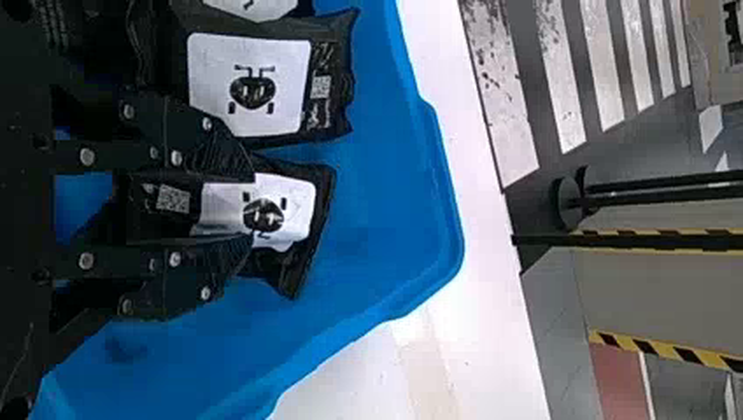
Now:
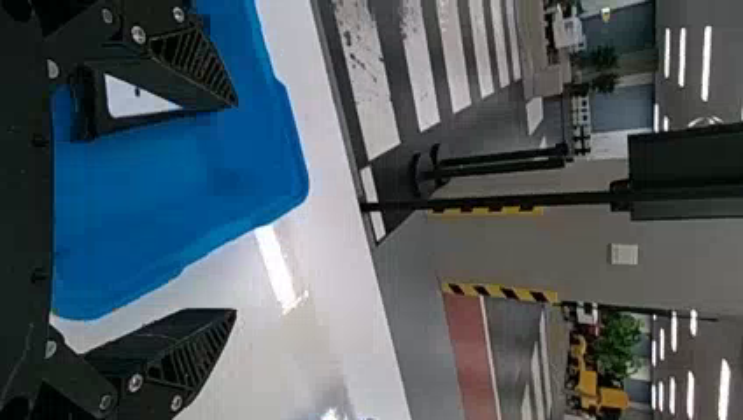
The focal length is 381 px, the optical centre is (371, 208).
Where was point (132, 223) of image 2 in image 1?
[226, 303]
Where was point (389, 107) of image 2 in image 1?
[526, 128]
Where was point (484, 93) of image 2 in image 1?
[642, 106]
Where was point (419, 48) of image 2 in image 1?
[561, 60]
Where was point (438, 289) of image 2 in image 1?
[585, 337]
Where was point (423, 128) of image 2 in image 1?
[566, 150]
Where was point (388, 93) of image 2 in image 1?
[524, 113]
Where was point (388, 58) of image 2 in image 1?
[525, 75]
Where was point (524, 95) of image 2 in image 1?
[696, 104]
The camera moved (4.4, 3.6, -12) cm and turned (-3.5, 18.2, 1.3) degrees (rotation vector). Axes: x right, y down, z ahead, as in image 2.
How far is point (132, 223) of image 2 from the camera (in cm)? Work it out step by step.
In image 1: (226, 303)
Lens distortion: small
Corrected for the turn = (226, 303) rotated by (3.5, -18.2, -1.3) degrees = (69, 300)
Disparity in y = 300 - 223 = 77 px
Pixels from centre = 300 - 208 = 92 px
Depth = (focal length * move down - pixels from centre * move ahead) / disparity = (381 * 3.6 - 92 * (-12)) / 77 = (1371.6 - (-1104)) / 77 = 2475.6 / 77 = 32.2 cm
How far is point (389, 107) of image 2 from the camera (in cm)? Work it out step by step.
In image 1: (526, 128)
Lens distortion: small
Corrected for the turn = (526, 128) rotated by (3.5, -18.2, -1.3) degrees = (396, 108)
Disparity in x = 396 - 389 = 7 px, too small to triangulate
Depth ~ 228.2 cm
